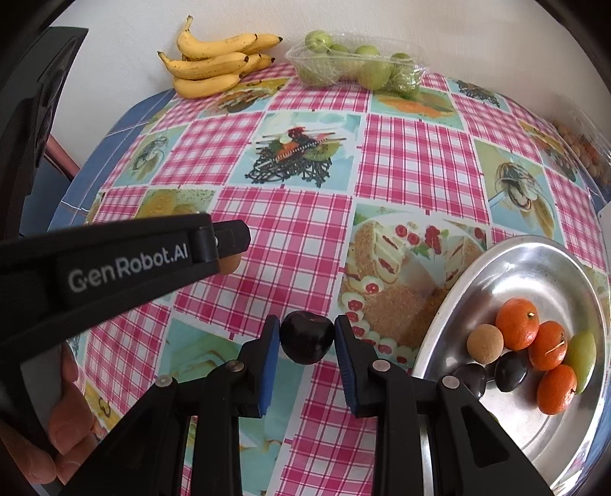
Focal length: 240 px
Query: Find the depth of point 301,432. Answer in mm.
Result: 122 millimetres
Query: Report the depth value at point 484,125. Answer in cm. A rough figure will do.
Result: 19 centimetres
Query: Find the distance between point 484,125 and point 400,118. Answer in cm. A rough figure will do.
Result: 12 centimetres
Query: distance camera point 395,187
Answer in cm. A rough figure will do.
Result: 18 centimetres
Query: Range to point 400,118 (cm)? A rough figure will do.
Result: 21 centimetres
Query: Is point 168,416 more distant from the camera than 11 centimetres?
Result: nope
